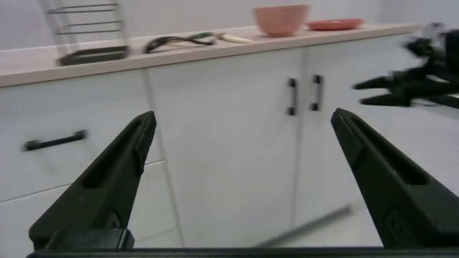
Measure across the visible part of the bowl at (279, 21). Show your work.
True span ≈ 13.1 cm
Endpoints: (256, 23), (305, 20)
Apparent span = √((305 - 256)² + (23 - 20)²) = 49 px
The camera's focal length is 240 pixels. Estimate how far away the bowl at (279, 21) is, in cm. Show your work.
Distance = focal length × true span / apparent span = 240 × 13.1 / 49 = 64.2 cm
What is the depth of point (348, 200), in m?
0.977
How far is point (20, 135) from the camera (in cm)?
43.9
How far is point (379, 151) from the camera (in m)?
0.101
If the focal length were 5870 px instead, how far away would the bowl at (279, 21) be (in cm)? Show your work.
Distance = focal length × true span / apparent span = 5870 × 13.1 / 49 = 1569.3 cm
